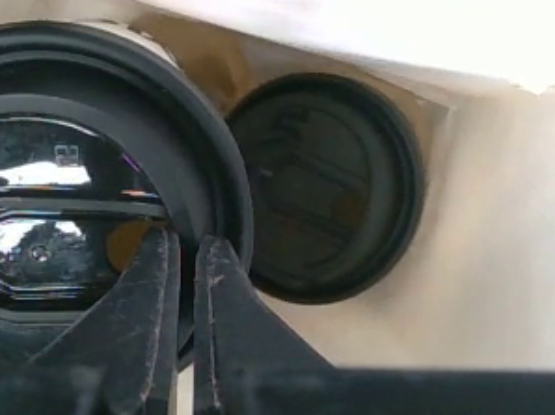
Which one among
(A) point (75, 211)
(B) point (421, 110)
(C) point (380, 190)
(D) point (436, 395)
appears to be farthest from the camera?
(B) point (421, 110)

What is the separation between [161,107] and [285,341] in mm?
71

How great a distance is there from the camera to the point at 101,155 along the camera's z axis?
0.456ft

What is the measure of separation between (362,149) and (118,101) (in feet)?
0.505

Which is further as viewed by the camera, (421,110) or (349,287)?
(421,110)

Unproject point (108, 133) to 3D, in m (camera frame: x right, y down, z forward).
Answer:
(-0.032, -0.014, 0.134)

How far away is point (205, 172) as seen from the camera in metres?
0.150

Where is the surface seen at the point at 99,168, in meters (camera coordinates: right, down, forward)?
(-0.035, -0.008, 0.140)

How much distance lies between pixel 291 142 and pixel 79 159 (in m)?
0.148

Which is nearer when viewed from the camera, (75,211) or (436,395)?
(436,395)

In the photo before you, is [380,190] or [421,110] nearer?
[380,190]

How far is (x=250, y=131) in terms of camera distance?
279 millimetres

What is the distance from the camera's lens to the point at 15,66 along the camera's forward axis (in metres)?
0.139

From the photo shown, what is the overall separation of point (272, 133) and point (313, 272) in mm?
55

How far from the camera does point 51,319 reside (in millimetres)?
149

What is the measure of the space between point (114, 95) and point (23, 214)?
0.100 ft

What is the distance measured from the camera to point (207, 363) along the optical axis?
0.082 m

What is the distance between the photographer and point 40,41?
138 mm

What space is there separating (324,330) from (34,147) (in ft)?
0.628

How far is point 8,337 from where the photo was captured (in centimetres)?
14.9

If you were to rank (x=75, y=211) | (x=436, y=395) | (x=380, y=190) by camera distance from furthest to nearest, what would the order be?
(x=380, y=190) > (x=75, y=211) > (x=436, y=395)

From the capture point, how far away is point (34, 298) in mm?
150

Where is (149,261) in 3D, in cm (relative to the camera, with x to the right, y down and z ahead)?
(-2.1, 0.9, 12.0)
